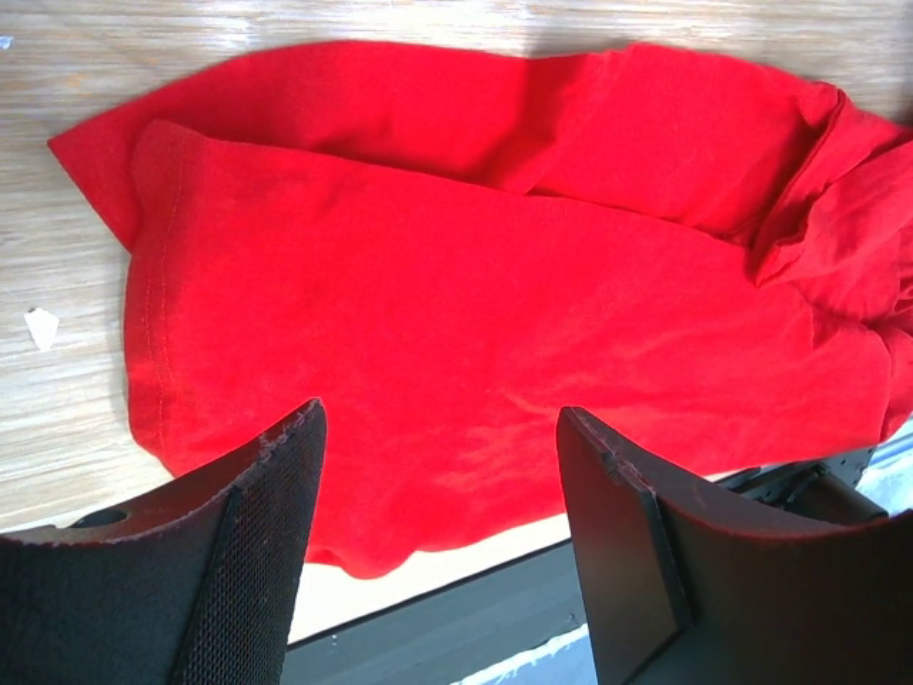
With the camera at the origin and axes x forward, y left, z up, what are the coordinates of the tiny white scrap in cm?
(19.5, 14.6, 0.6)
